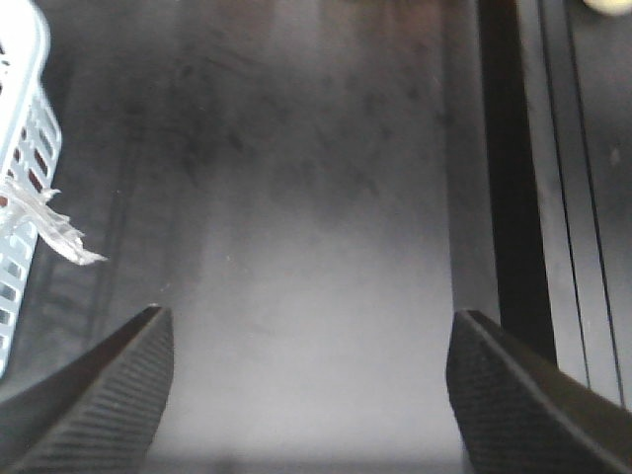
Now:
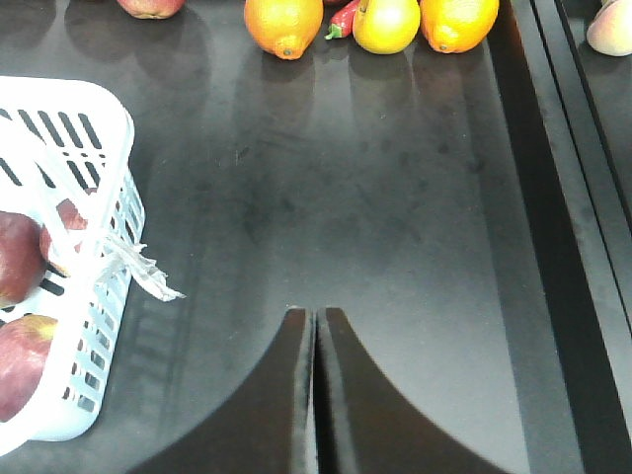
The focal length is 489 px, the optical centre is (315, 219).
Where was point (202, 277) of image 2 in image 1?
[131, 220]
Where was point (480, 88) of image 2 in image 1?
[459, 26]
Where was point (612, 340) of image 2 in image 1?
[560, 320]
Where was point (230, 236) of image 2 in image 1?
[166, 173]
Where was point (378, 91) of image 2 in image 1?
[349, 15]
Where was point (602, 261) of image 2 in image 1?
[561, 237]
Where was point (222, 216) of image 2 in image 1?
[158, 148]
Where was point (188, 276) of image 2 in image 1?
[113, 217]
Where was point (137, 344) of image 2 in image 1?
[51, 292]
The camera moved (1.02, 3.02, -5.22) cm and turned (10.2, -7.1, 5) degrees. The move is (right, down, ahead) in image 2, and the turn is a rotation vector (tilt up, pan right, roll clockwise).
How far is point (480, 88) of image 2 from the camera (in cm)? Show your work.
Match in image 1: (459, 26)
Lens distortion: small
Without the rotation = (459, 26) rotated by (-10.2, 7.1, -5) degrees = (504, 101)
Parallax in x = 504 − 480 = 24 px
Pixels from centre = 504 − 315 = 189 px
Depth = (focal length × move right − pixels from centre × move ahead) ÷ parallax = (489 × 1.02 − 189 × (-5.22)) ÷ 24 = (498.78 − (-986.58)) ÷ 24 = 1485.36 ÷ 24 = 61.9 cm
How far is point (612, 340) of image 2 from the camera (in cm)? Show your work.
Match in image 1: (560, 320)
Lens distortion: small
Without the rotation = (560, 320) rotated by (-10.2, 7.1, -5) degrees = (671, 399)
Parallax in x = 671 − 612 = 59 px
Pixels from centre = 671 − 315 = 356 px
Depth = (focal length × move right − pixels from centre × move ahead) ÷ parallax = (489 × 1.02 − 356 × (-5.22)) ÷ 59 = (498.78 − (-1858.32)) ÷ 59 = 2357.1 ÷ 59 = 40.0 cm
